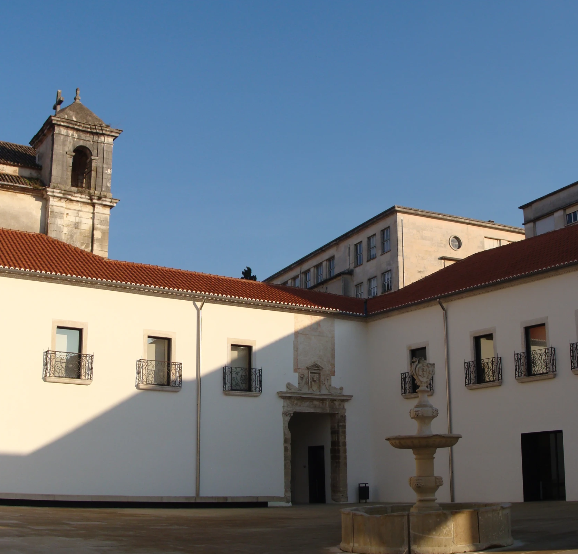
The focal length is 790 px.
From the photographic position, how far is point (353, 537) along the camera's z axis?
37.1 ft

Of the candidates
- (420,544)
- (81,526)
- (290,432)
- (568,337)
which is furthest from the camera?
(290,432)

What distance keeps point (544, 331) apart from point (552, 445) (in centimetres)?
306

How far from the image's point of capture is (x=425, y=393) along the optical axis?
12.6m

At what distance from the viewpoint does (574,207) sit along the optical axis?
38.0 meters

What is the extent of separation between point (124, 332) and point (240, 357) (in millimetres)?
3874

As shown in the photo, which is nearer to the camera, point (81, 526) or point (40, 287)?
point (81, 526)

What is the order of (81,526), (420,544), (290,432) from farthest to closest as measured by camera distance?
(290,432)
(81,526)
(420,544)

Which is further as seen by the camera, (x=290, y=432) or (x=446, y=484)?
(x=290, y=432)

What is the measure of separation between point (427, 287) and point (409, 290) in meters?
1.04

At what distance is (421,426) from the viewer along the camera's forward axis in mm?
12194

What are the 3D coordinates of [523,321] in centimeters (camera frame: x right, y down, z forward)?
(653, 124, 2207)

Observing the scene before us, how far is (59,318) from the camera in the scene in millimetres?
21834

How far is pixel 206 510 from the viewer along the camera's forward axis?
21148 mm

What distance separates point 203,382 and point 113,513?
5665mm

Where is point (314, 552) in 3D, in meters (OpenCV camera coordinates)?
(0.36, 3.99, 11.46)

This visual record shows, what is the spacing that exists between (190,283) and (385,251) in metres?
22.7

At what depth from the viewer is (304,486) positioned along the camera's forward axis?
27488 millimetres

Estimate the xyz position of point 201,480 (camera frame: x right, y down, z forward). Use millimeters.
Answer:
(-2556, 5926, 22998)

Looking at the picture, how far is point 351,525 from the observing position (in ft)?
37.4

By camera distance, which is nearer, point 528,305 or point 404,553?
point 404,553

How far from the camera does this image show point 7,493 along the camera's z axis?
20135 mm

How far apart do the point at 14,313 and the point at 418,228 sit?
93.4 ft
